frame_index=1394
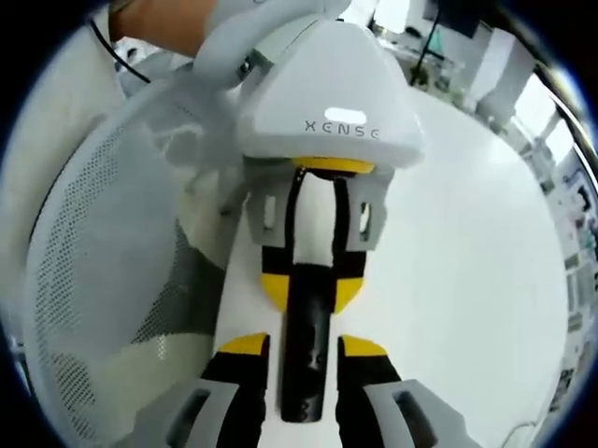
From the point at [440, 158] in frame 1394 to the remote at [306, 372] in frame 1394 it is 40.4cm.
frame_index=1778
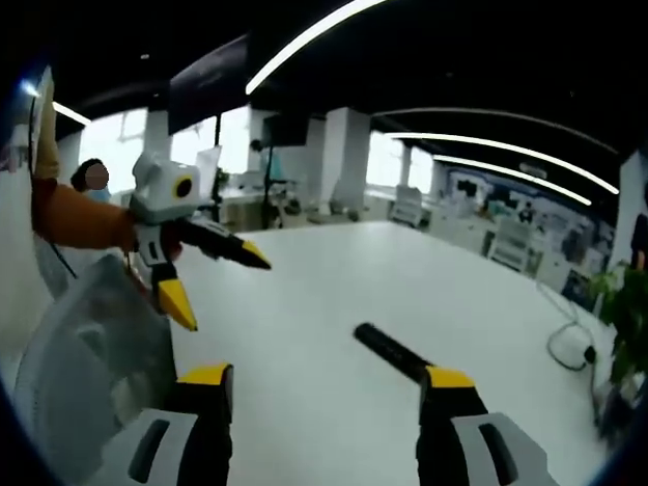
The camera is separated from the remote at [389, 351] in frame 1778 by 29.2cm.
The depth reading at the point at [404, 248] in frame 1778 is 83.1cm.
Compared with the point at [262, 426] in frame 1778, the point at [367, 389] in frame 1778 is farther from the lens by 6.6cm.
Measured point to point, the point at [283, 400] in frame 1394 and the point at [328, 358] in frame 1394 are 5.8cm apart.
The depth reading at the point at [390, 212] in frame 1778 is 315.7cm.
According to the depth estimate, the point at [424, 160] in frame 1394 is 27.7cm from the camera.
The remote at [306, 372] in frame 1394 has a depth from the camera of 13.9cm.
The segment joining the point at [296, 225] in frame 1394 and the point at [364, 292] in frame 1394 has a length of 10.0cm.
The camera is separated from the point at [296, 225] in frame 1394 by 21.1cm.
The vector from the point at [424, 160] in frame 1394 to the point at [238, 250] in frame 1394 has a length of 32.8cm.
